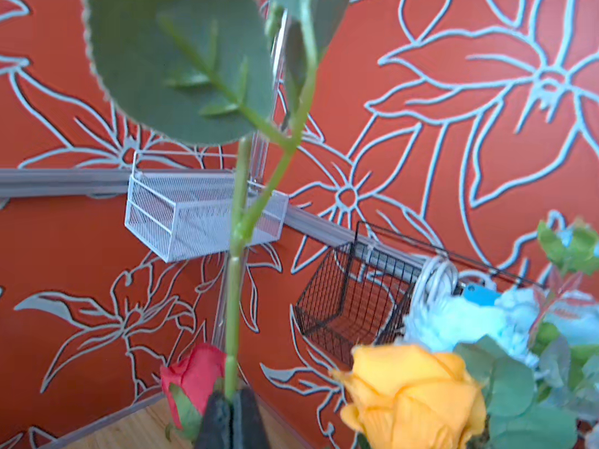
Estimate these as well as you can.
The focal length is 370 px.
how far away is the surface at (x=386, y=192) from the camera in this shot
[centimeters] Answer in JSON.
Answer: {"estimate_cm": 63.6}
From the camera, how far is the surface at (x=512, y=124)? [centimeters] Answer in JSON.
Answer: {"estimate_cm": 52.8}
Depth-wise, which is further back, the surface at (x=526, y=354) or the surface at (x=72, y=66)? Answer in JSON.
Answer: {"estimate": "surface at (x=72, y=66)"}
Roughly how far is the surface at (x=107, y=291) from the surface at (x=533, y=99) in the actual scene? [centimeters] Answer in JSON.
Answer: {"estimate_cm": 68.8}
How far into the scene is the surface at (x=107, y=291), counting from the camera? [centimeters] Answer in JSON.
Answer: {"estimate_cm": 61.7}
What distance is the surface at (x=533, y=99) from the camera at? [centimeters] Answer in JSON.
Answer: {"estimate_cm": 51.2}
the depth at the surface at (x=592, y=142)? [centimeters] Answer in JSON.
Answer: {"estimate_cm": 48.7}
